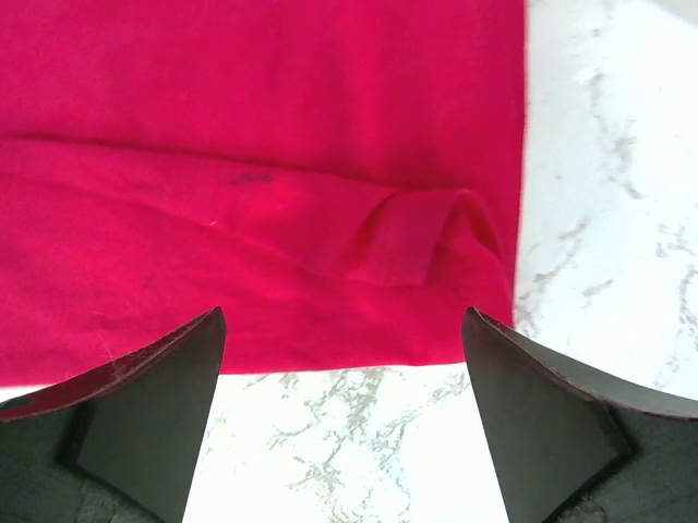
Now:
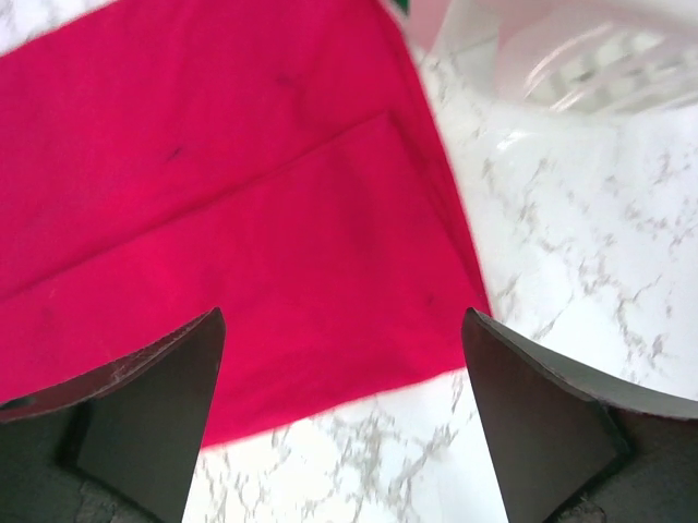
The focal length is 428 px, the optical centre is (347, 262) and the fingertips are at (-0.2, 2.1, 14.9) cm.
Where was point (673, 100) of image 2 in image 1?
out of view
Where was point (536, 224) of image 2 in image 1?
[627, 163]
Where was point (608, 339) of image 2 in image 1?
[663, 311]
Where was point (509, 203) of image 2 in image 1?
[607, 129]
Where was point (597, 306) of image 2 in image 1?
[664, 271]
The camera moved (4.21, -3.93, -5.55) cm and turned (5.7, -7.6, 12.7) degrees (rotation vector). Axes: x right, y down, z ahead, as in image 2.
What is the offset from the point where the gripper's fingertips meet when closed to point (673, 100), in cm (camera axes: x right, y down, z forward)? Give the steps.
Same point in image 1: out of view, so can't triangulate
Estimated depth ~ 22.5 cm
Right of the camera ~ 17.4 cm
Down from the camera ~ -8.6 cm
From the fingertips = (right, down, depth) - fingertips = (17.4, -8.6, 22.5) - (-0.2, 2.1, 14.9) = (17.6, -10.7, 7.6) cm
If I closed now, would that point be between the fingertips? no
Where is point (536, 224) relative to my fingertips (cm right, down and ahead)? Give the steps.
Same point in image 1: (627, 163)
Lens distortion: small
Without the rotation = (627, 163) rotated by (-5.7, 7.6, -12.7) degrees = (679, 130)
Disparity in x = 679 - 536 = 143 px
Pixels from centre = 679 - 347 = 332 px
Depth = (focal length * move right - pixels from centre * move ahead) / disparity = (428 * 4.21 - 332 * (-5.55)) / 143 = (1801.88 - (-1842.6)) / 143 = 3644.48 / 143 = 25.5 cm
Right of the camera = (x - centre x) * depth / focal length = (536 - 347) * 25.5 / 428 = 11.3 cm
Down from the camera = (y - centre y) * depth / focal length = (224 - 262) * 25.5 / 428 = -2.3 cm
From the fingertips = (right, down, depth) - fingertips = (11.3, -2.3, 25.5) - (-0.2, 2.1, 14.9) = (11.5, -4.4, 10.6) cm
If I closed now, would that point be between the fingertips? no
